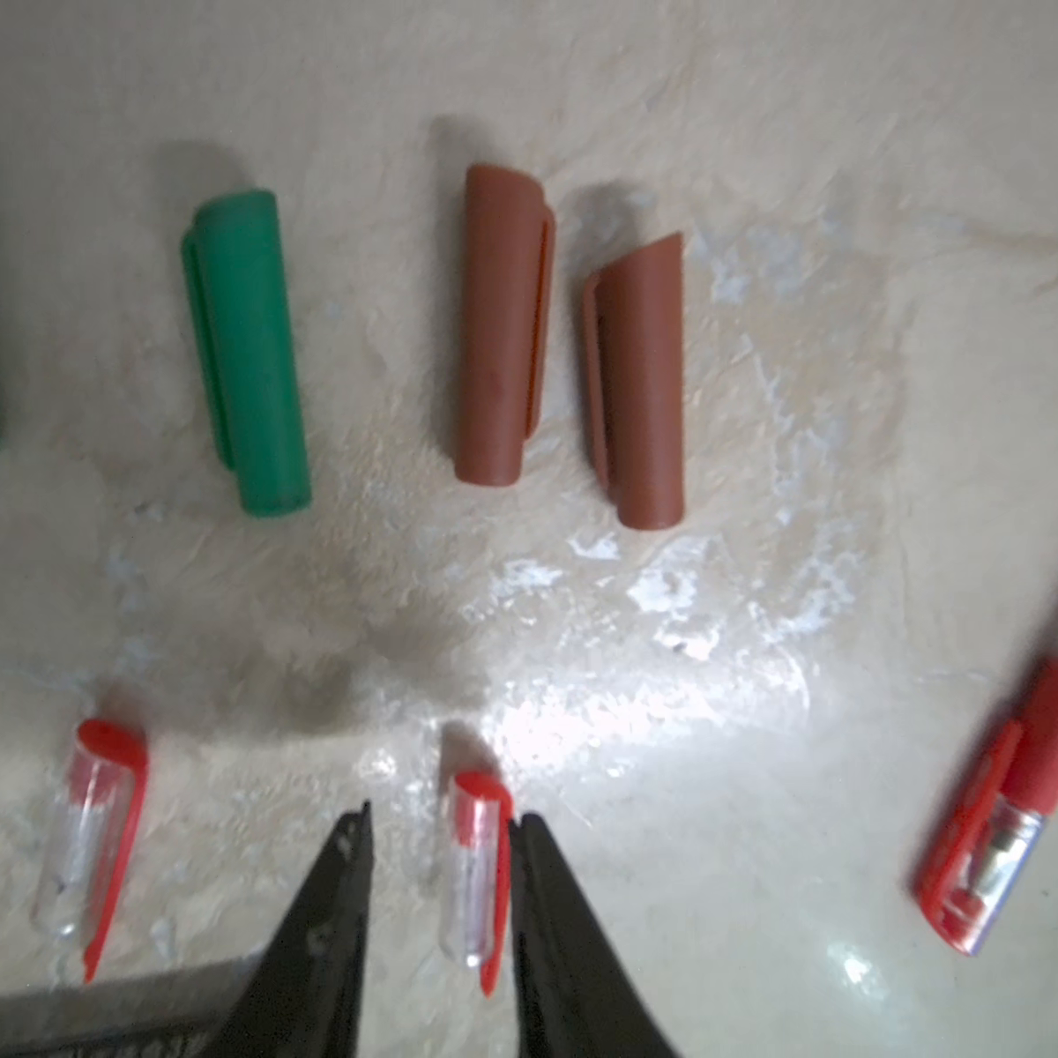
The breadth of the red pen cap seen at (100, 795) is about 15 mm.
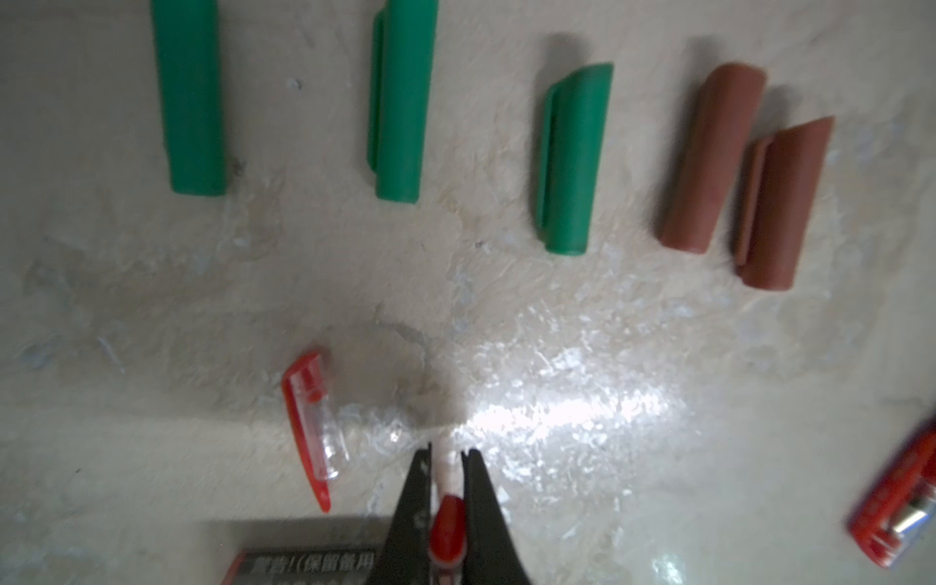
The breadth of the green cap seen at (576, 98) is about 14 mm.
